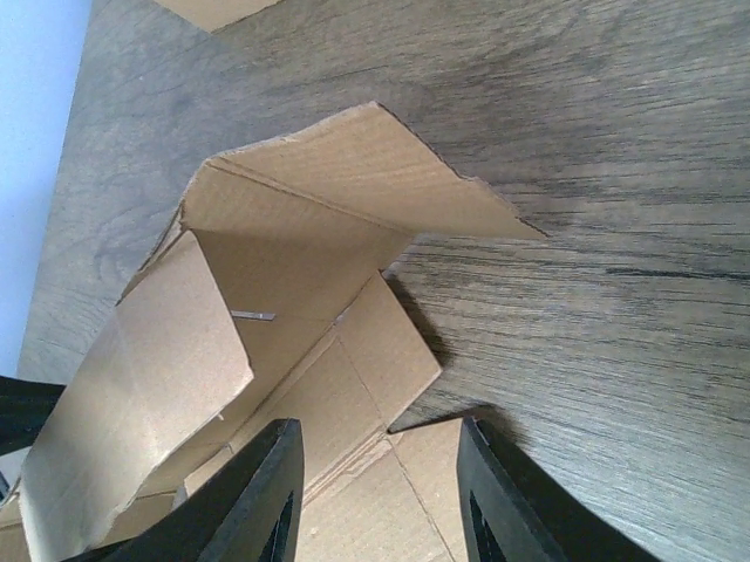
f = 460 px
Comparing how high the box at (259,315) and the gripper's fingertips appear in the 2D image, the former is higher.
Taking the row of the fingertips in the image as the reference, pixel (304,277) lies above it.
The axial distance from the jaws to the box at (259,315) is 3.8 inches.
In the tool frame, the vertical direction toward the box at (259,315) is down.
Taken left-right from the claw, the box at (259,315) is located 2.0 inches to the left.
